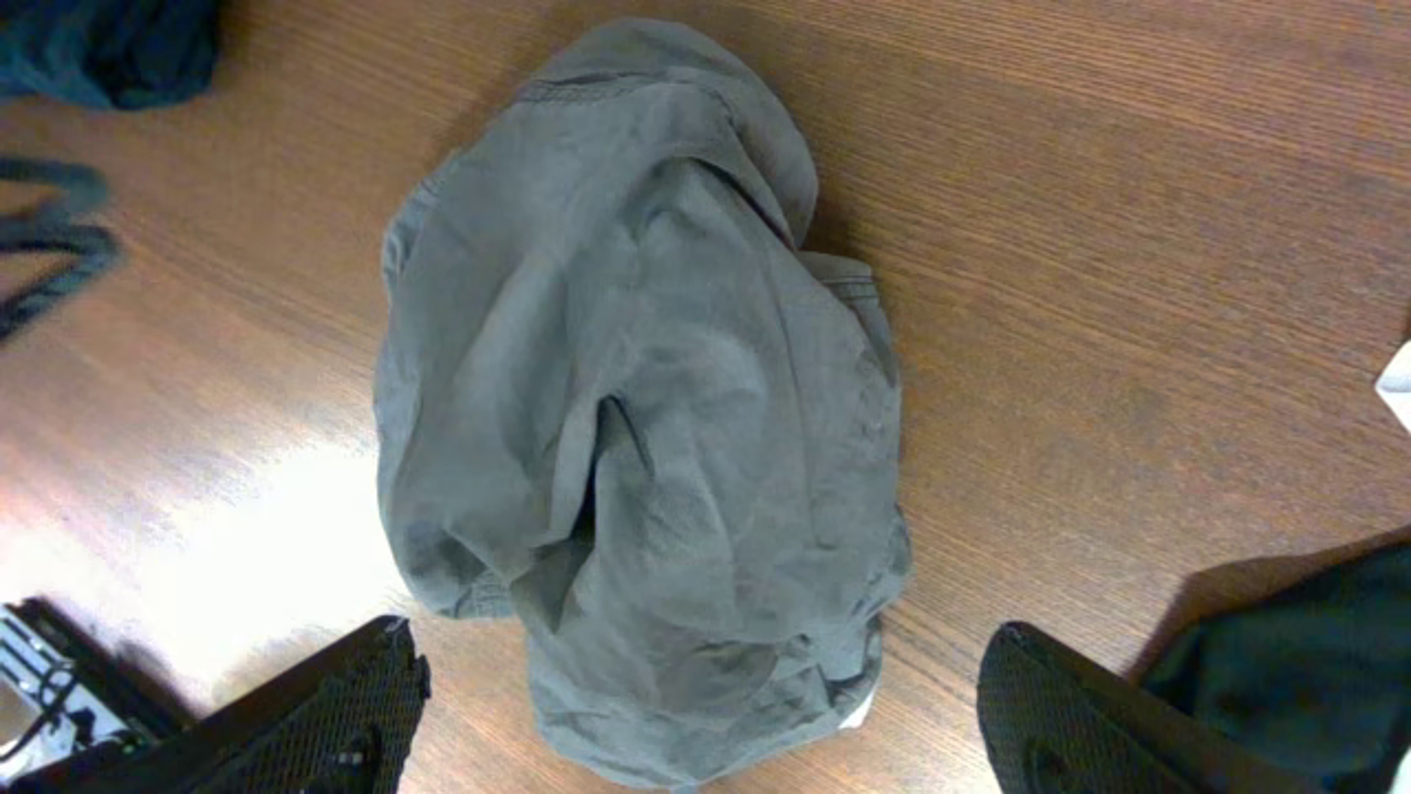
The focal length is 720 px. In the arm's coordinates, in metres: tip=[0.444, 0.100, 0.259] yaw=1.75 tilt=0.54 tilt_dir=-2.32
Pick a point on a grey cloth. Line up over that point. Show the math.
Grey cloth: at (640, 389)
Going straight down, the gripper lands at: (873, 481)
Offset right in the image ≈ -0.075 m
Offset up in the image ≈ 0.036 m
Image right, in the arm's axes = (cos(yaw), sin(yaw)) = (cos(1.75), sin(1.75)) = (-0.178, 0.984)
Image up, in the arm's axes = (-sin(yaw), cos(yaw)) = (-0.984, -0.178)
Move = offset right × image right + offset up × image up = -0.075 × (-0.178, 0.984) + 0.036 × (-0.984, -0.178) = (-0.022, -0.080) m
Target = tip + move = (0.444, 0.100) + (-0.022, -0.080) = (0.422, 0.020) m
Length of the move = √((-0.022)² + (-0.080)²) = 0.083 m
Lined up already (within 0.02 m)? 0.083 ≥ 0.02, so no
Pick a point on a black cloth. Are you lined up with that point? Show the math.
Black cloth: at (1286, 671)
Going straight down, the gripper lands at: (873, 481)
Offset right in the image ≈ 0.155 m
Offset up in the image ≈ -0.073 m
Image right, in the arm's axes = (cos(yaw), sin(yaw)) = (cos(1.75), sin(1.75)) = (-0.178, 0.984)
Image up, in the arm's axes = (-sin(yaw), cos(yaw)) = (-0.984, -0.178)
Move = offset right × image right + offset up × image up = 0.155 × (-0.178, 0.984) + (-0.073) × (-0.984, -0.178) = (0.044, 0.166) m
Target = tip + move = (0.444, 0.100) + (0.044, 0.166) = (0.488, 0.266) m
Length of the move = √(0.044² + 0.166²) = 0.172 m
Lined up (within 0.02 m)? 0.172 ≥ 0.02, so no
